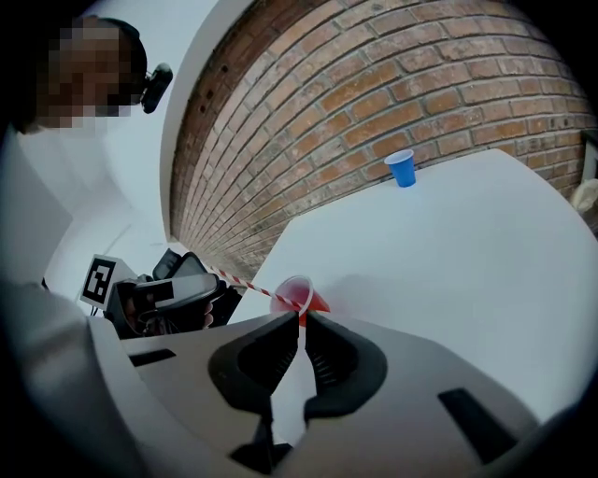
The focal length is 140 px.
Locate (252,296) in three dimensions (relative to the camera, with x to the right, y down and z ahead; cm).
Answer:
(-14.9, 17.6, 40.2)

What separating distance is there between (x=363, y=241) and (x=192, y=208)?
50.88 inches

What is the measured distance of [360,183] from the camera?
44.3cm

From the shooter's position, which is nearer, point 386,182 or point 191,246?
point 386,182

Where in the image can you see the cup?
[301,296]

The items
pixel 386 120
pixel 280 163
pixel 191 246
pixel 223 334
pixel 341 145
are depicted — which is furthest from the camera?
pixel 191 246

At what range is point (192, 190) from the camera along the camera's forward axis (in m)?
0.822

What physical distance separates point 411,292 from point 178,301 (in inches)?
11.50

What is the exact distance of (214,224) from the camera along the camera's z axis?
1.031 meters

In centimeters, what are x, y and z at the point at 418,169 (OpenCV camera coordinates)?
(35.4, -21.2, 33.3)

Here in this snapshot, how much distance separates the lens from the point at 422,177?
0.291m

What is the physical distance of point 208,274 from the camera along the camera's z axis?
163mm

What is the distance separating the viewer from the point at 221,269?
6.452ft

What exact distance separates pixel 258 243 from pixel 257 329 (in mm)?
943

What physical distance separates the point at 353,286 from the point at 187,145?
96.8 cm

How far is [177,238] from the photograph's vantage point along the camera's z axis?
188.4 cm

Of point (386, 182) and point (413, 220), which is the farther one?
point (386, 182)

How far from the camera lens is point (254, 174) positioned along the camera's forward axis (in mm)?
567
